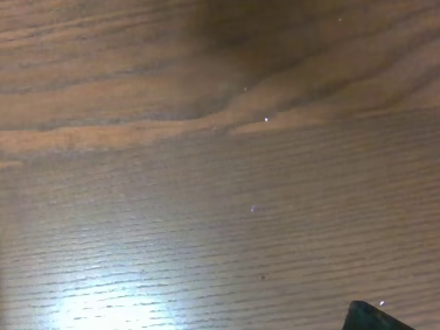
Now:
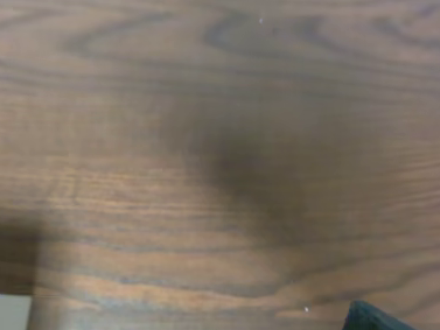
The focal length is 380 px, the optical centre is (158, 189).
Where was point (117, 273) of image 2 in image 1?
[32, 120]
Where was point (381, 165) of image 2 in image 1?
out of view
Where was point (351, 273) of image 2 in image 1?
[322, 63]
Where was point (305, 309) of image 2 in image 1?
[264, 120]
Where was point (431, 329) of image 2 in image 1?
[425, 115]
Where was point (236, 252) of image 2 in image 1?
[171, 65]
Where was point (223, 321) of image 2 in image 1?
[166, 152]
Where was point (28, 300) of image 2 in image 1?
out of view
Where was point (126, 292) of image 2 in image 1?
[48, 140]
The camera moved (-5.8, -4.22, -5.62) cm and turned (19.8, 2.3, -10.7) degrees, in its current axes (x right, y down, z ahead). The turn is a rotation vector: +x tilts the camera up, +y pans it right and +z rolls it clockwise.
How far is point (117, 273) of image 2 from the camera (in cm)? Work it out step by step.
Match in image 1: (32, 120)
Lens distortion: small
With the camera's turn undone = (32, 120) rotated by (-19.8, -2.3, 10.7) degrees = (19, 228)
Shift in x = 19 - 117 = -98 px
Pixels from centre = 19 - 158 = -139 px
Depth = (focal length · move right - pixels from centre · move ahead) / shift = (380 · (-5.8) - (-139) · (-5.62)) / (-98) = (-2204 - 781.18) / (-98) = -2985.18 / (-98) = 30.5 cm
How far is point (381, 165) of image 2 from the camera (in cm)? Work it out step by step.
Match in image 1: out of view, so can't triangulate
Depth ≈ 32.4 cm
